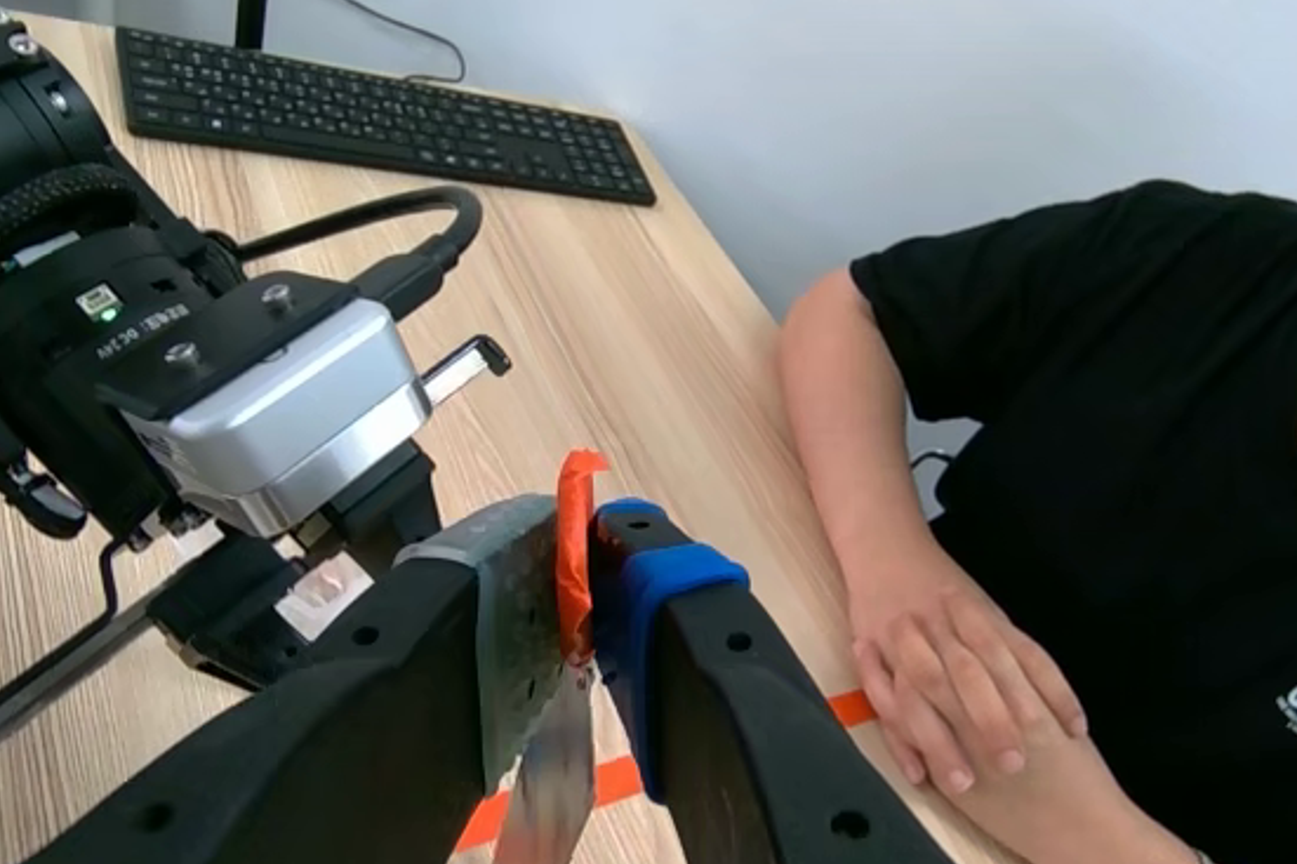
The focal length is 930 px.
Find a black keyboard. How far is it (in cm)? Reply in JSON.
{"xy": [196, 92], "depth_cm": 64.2}
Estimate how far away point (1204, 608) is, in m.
0.56
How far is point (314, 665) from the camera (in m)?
0.08
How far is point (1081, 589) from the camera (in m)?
0.60
